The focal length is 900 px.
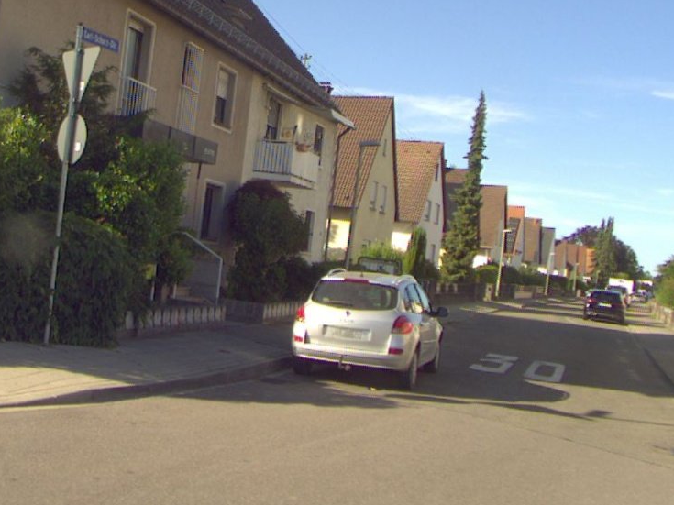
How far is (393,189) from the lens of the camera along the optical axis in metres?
51.2

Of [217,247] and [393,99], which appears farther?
[393,99]

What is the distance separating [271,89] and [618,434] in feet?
52.9

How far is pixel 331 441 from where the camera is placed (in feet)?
27.5

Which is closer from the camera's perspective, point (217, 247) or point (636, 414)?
point (636, 414)

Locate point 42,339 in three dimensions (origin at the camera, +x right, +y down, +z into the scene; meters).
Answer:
(-3.54, 1.03, 10.51)

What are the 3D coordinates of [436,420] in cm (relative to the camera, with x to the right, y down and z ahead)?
(105, 178, 1048)

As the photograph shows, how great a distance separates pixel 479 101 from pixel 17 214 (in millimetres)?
51773

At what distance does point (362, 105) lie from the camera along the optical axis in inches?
1896

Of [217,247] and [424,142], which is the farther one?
[424,142]

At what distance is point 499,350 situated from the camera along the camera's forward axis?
21.8 meters

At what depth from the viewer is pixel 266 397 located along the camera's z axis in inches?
418

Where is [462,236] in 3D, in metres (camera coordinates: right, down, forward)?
(7.38, -0.90, 59.09)

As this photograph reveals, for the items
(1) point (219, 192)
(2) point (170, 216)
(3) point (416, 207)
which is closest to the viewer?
(2) point (170, 216)

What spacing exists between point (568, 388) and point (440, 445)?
7698mm

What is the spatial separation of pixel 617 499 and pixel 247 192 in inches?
626

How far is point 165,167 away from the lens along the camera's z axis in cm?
1363

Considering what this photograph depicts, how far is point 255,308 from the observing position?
1808 centimetres

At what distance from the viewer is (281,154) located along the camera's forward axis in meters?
24.9

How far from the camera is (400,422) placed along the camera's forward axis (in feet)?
33.1

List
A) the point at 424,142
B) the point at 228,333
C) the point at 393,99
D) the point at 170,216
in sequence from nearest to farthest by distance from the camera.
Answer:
the point at 170,216 < the point at 228,333 < the point at 393,99 < the point at 424,142

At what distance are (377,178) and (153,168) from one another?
33871mm

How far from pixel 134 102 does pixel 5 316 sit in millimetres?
8325
